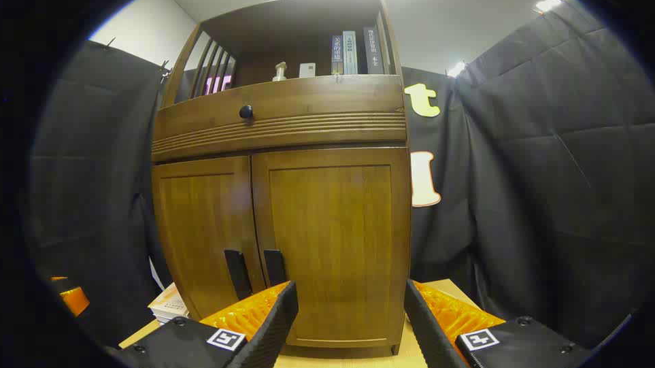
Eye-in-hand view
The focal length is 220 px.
**Question:** How far does the spot at pixel (x=332, y=37) lie from the point of view of this shot? (Unit: millimeters) A rough figure will do.
**Answer:** About 514 mm

**Question:** How far does the spot at pixel (x=250, y=47) lie from the point of view of this shot? (Unit: millimeters) A rough figure will do.
**Answer:** About 665 mm

**Question:** How far does the spot at pixel (x=299, y=166) lie from the point of view of this shot? (Unit: millimeters) A rough figure will do.
**Answer:** About 366 mm

**Question:** How far does the spot at pixel (x=511, y=225) lie from the point of view of this shot? (Unit: millimeters) A rough figure will do.
**Answer:** About 686 mm

**Question:** How far does the spot at pixel (x=185, y=154) lie from the point of view of this shot? (Unit: millimeters) A rough figure will do.
**Answer:** About 385 mm

**Question:** How far does the spot at pixel (x=238, y=159) lie from the point of view of this shot? (Unit: millimeters) A rough figure will do.
**Answer:** About 377 mm

